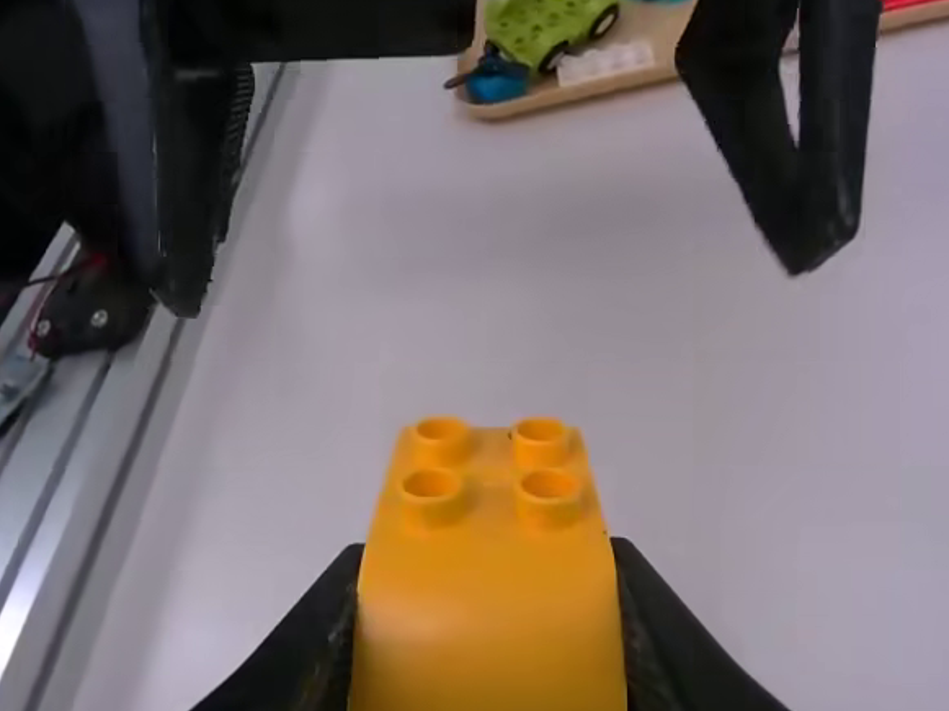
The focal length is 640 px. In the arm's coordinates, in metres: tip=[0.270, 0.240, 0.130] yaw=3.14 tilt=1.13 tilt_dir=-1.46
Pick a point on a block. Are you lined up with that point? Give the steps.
Block: pixel (487, 599)
Where the gripper would land if it went straight down: (490, 577)
Offset right in the picture ≈ 0.005 m
Offset up in the picture ≈ -0.009 m
Picture right, in the arm's axes = (cos(yaw), sin(yaw)) = (cos(3.14), sin(3.14)) = (-1.000, 0.002)
Picture up, in the arm's axes = (-sin(yaw), cos(yaw)) = (-0.002, -1.000)
Move = offset right × picture right + offset up × picture up = 0.005 × (-1.000, 0.002) + (-0.009) × (-0.002, -1.000) = (-0.005, 0.009) m
Target = tip + move = (0.270, 0.240) + (-0.005, 0.009) = (0.265, 0.249) m
Distance to move = √((-0.005)² + 0.009²) = 0.010 m
Lined up (within 0.02 m)? 0.010 < 0.02, so yes
